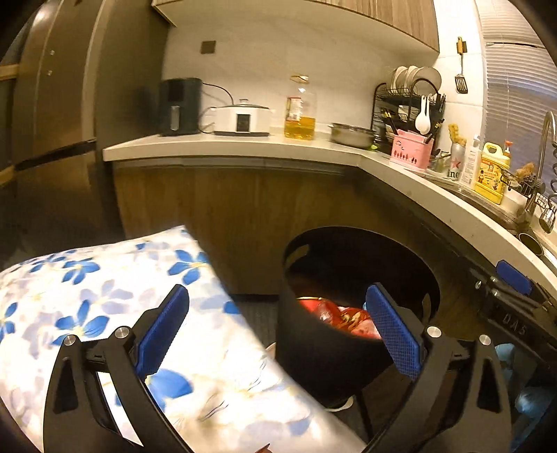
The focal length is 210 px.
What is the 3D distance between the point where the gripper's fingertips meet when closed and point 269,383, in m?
0.144

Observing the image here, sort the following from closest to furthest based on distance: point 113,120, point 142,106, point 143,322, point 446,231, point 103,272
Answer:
point 143,322, point 103,272, point 446,231, point 113,120, point 142,106

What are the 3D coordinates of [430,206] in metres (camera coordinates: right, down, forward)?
(0.327, -0.047, 0.374)

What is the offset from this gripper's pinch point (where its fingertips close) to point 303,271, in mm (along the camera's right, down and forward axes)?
(44, 38, 222)

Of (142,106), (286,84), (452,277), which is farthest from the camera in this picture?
(286,84)

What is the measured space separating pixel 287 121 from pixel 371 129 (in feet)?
2.018

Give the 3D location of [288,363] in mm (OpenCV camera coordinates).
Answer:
(16, 195, 265)

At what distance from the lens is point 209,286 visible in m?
0.323

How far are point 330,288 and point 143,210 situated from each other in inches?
29.97

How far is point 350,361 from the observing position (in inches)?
7.24

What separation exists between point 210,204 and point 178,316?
0.719m

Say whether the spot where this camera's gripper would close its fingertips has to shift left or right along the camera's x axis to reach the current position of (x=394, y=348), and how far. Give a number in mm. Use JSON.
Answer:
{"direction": "right", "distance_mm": 51}

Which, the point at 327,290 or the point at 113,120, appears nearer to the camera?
the point at 327,290

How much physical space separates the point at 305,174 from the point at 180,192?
467mm

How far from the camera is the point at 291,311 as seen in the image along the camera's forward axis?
0.216 m

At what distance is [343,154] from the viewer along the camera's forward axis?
2.313ft

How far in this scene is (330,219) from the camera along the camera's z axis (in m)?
0.852

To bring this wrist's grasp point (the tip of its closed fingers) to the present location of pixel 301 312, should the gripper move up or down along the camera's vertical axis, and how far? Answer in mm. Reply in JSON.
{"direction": "down", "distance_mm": 48}

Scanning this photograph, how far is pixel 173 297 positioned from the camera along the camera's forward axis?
0.092 metres

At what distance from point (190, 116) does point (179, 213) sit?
1.660ft

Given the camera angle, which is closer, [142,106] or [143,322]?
[143,322]

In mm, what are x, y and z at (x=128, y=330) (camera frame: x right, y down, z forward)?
(-58, 40, 62)

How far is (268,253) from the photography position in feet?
2.972

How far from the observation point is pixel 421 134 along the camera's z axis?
2.620 ft

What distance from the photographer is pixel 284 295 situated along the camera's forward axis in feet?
0.756

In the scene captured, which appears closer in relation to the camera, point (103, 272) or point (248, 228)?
point (103, 272)

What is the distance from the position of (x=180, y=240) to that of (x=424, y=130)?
1.071 meters
